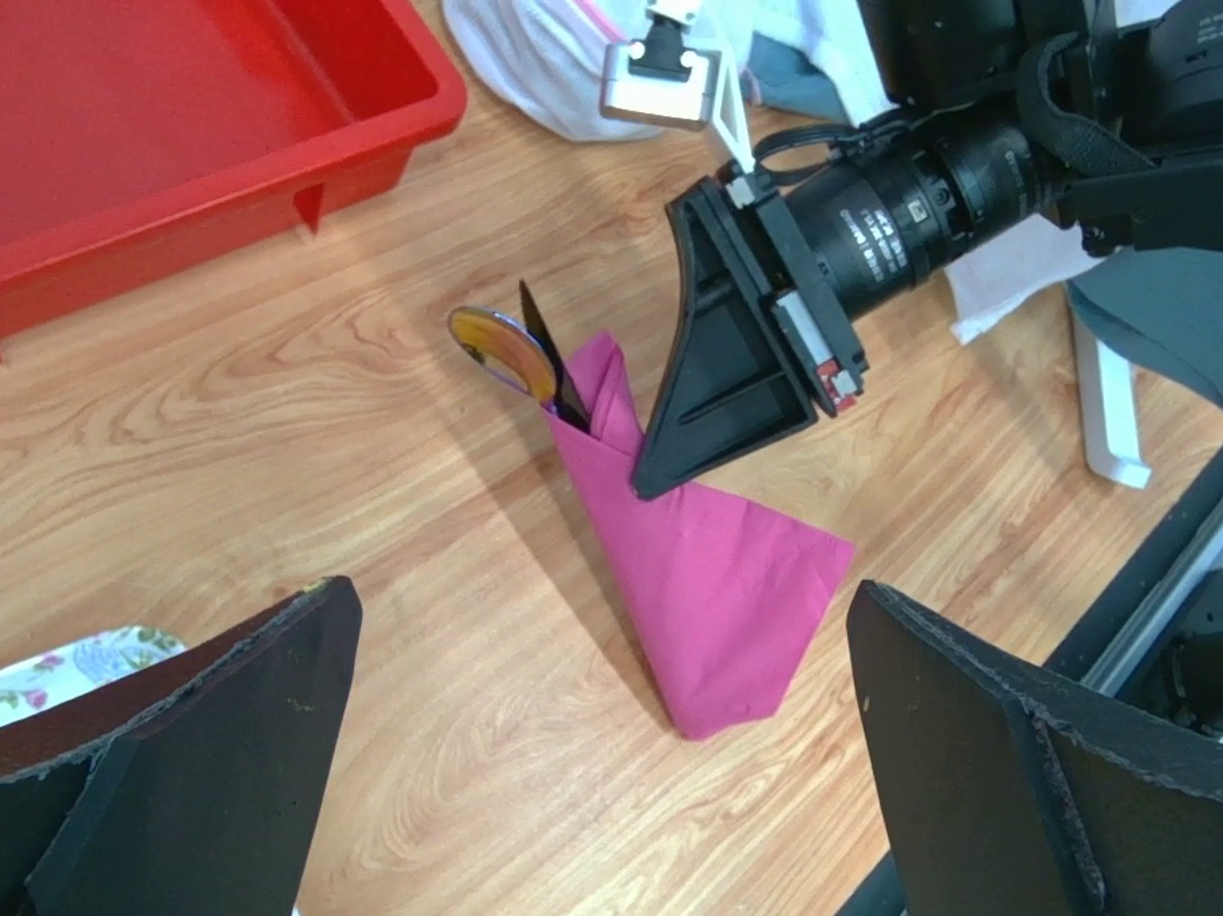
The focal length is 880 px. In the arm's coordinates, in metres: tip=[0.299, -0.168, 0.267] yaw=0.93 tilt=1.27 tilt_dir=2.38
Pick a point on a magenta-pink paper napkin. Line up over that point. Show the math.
Magenta-pink paper napkin: pixel (730, 572)
Where the gripper would land: (381, 739)
Error right in the picture ≈ 0.133 m
Error up in the picture ≈ 0.071 m
Picture right, in the arm's axes = (cos(yaw), sin(yaw)) = (cos(0.93), sin(0.93)) = (0.598, 0.802)
Picture up, in the arm's axes = (-sin(yaw), cos(yaw)) = (-0.802, 0.598)
Move = error right · picture right + error up · picture up = 0.133 · (0.598, 0.802) + 0.071 · (-0.802, 0.598) = (0.023, 0.149) m
New position = tip + move = (0.299, -0.168) + (0.023, 0.149) = (0.322, -0.019) m
Distance to move = √(0.023² + 0.149²) = 0.151 m
Lined up before moving (within 0.02 m)? 0.151 ≥ 0.02, so no
